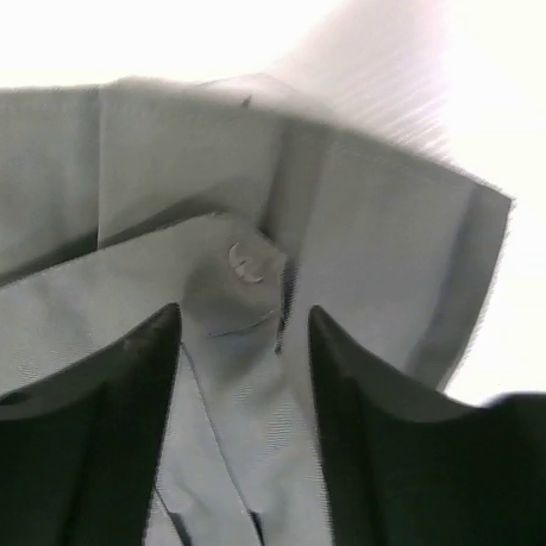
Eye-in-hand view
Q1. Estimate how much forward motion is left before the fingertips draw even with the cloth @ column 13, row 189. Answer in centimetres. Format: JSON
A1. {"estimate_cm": 6.2}

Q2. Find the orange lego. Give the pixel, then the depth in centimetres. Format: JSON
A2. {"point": null, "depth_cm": null}

